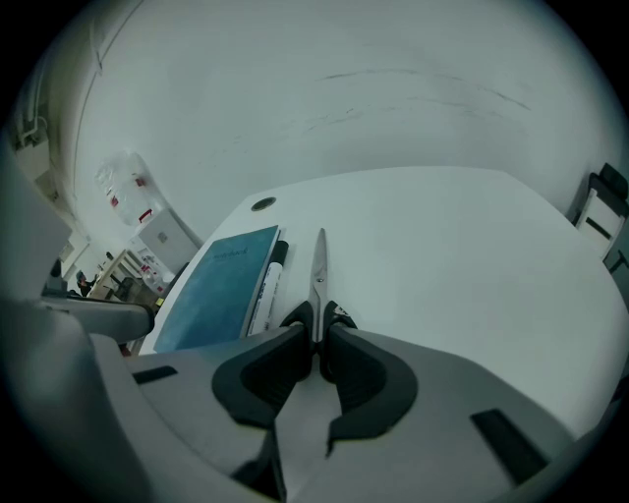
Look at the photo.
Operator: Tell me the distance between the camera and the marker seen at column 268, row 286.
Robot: about 0.147 m
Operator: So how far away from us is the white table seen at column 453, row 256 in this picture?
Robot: about 0.133 m
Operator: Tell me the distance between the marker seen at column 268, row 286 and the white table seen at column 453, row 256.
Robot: about 0.207 m
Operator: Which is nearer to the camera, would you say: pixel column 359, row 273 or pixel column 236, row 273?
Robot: pixel column 359, row 273
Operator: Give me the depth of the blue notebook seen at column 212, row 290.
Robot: about 0.166 m
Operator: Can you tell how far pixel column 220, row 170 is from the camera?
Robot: about 0.585 m
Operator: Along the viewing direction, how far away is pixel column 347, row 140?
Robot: about 0.474 m
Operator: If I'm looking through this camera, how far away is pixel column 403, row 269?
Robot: about 0.142 m
